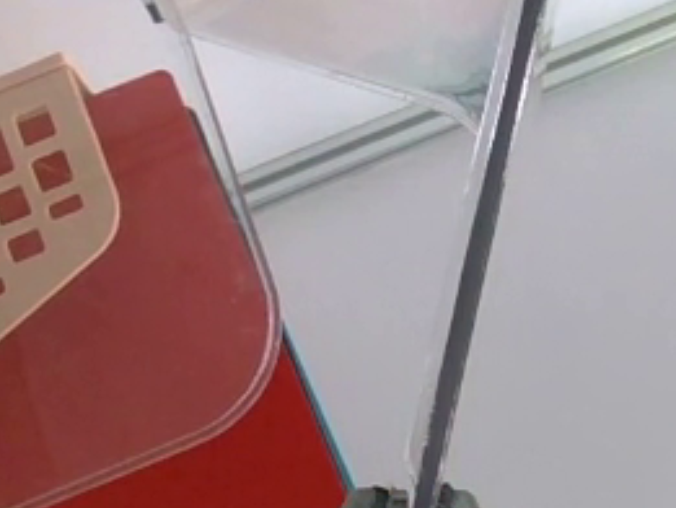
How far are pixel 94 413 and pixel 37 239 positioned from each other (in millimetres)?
74

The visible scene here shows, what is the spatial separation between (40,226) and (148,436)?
0.314 ft

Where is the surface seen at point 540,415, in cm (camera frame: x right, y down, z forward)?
(16.7, 13.4, 91.1)

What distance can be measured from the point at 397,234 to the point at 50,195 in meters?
0.548

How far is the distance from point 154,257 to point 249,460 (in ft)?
0.321

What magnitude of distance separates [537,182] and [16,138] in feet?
1.922

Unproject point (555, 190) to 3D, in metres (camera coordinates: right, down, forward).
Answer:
(0.190, -0.054, 0.974)

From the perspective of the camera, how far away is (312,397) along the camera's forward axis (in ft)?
1.690

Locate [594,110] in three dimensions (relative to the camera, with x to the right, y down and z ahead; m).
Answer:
(0.228, -0.126, 0.998)

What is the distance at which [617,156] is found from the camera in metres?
0.983

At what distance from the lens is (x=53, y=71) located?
1.587ft

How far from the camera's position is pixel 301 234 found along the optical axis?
0.998 metres

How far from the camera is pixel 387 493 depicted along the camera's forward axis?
0.438ft

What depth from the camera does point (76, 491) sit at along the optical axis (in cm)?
44.6

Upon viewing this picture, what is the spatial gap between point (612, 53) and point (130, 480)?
0.670 meters

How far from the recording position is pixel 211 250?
47.1 centimetres

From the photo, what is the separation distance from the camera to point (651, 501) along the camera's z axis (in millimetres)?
882

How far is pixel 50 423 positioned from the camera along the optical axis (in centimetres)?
45.0
